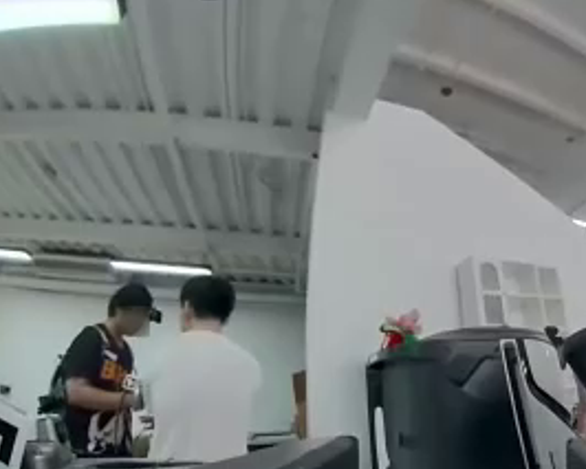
proximity winner pixel (278, 170) vs pixel (203, 293):
Pixel (203, 293)
Distance (pixel (538, 95), pixel (496, 260)):
5.26 m
pixel (538, 95) camera depth:
5.33 m
farther of pixel (192, 382) and pixel (496, 260):
Pixel (496, 260)
farther from viewpoint pixel (148, 155) vs pixel (529, 64):
Pixel (529, 64)
true distance pixel (278, 170) to pixel (529, 64):
5.35 m
Euclidean pixel (148, 155)–pixel (192, 382):
2.39 m
